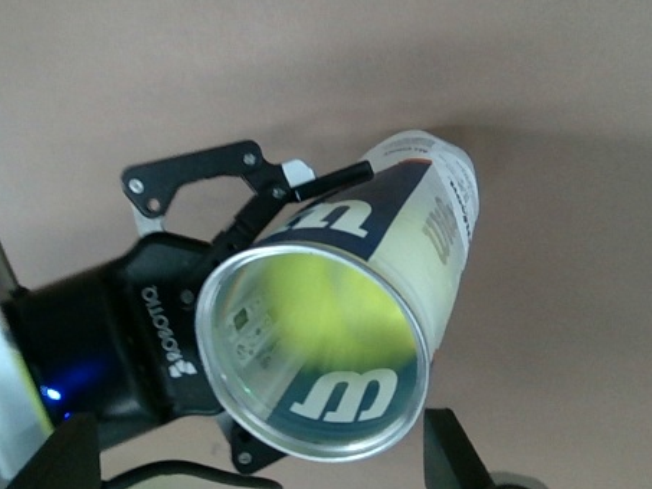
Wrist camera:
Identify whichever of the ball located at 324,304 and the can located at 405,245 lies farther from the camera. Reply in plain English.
In this photo, of the ball located at 324,304 and the can located at 405,245, the more distant one is the ball.
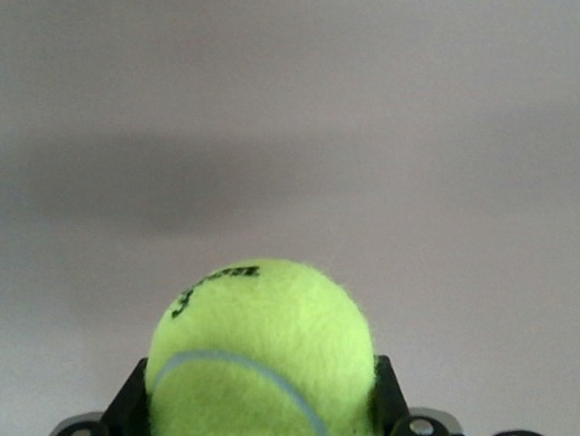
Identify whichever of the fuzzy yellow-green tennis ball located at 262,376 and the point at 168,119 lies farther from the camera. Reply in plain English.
In this photo, of the fuzzy yellow-green tennis ball located at 262,376 and the point at 168,119, the more distant one is the point at 168,119.
